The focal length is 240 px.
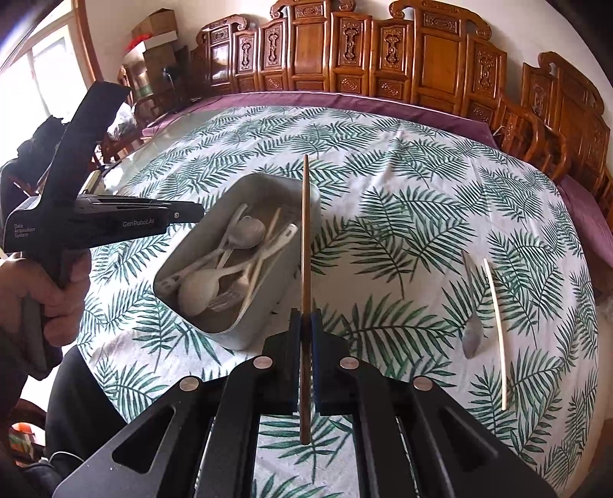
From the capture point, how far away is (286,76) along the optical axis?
1104 mm

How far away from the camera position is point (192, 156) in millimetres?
499

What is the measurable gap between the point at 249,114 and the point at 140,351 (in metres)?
0.699

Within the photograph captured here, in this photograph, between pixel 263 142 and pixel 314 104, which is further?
pixel 314 104

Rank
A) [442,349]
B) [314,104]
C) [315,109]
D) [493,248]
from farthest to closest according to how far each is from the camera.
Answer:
[314,104] > [315,109] > [493,248] > [442,349]

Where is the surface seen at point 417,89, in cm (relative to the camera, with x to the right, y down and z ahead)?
(55.9, -83.9, 85.2)

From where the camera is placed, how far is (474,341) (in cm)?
19.8

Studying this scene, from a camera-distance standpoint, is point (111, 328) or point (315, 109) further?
point (315, 109)

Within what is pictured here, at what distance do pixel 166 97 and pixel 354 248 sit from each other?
1.863 metres

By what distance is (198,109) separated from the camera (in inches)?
46.25

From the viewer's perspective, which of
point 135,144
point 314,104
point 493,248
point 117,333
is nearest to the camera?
point 117,333

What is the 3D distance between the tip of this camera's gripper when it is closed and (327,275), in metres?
0.142

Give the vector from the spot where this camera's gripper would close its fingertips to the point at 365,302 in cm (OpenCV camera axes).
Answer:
(6.3, 1.0, 11.5)

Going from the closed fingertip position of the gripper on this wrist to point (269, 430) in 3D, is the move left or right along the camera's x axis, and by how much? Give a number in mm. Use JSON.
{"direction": "left", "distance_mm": 34}

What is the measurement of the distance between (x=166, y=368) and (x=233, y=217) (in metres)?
0.215

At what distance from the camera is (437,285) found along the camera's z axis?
0.799 feet

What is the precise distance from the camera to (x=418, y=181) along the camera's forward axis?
0.354 m

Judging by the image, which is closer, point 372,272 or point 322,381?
point 322,381

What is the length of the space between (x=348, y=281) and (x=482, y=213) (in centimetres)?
26.5

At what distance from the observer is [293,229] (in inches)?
11.16

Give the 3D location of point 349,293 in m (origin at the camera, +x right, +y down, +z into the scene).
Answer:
(0.048, 0.038, 0.252)

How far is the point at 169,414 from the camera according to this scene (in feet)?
0.176

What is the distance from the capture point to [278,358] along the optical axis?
8.7cm

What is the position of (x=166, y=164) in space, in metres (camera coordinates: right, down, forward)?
(-0.357, -0.243, 0.498)

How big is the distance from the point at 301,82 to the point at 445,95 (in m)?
0.805

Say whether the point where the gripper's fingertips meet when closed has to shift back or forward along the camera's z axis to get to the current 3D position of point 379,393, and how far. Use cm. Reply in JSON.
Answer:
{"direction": "back", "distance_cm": 6.5}

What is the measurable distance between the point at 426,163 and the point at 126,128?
76.50 inches
